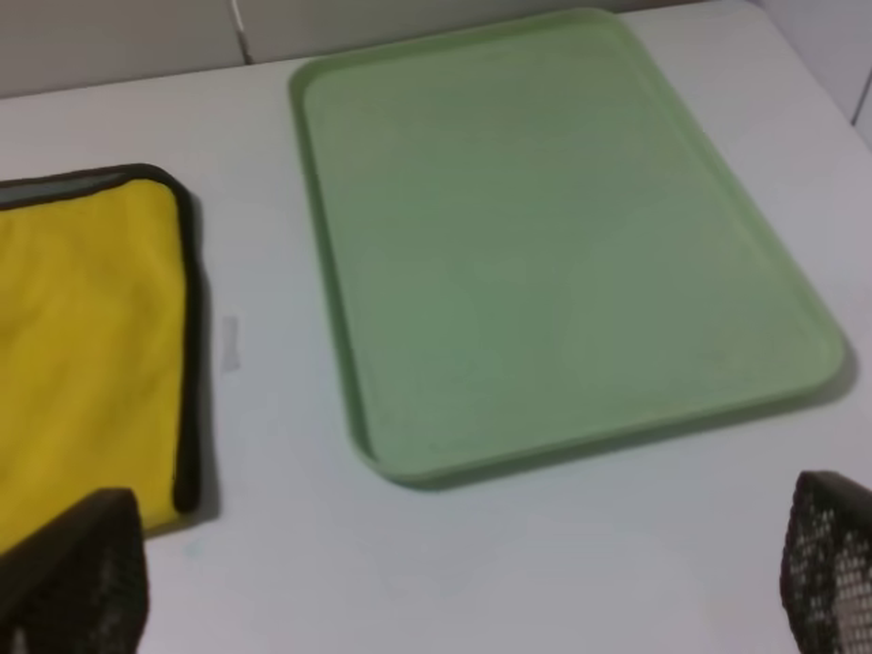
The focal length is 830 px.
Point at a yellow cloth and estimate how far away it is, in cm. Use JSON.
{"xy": [91, 271], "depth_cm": 50.9}
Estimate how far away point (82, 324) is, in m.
0.483
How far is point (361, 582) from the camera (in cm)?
38.3
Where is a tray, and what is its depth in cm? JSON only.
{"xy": [555, 275], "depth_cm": 49.2}
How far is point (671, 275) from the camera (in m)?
0.487
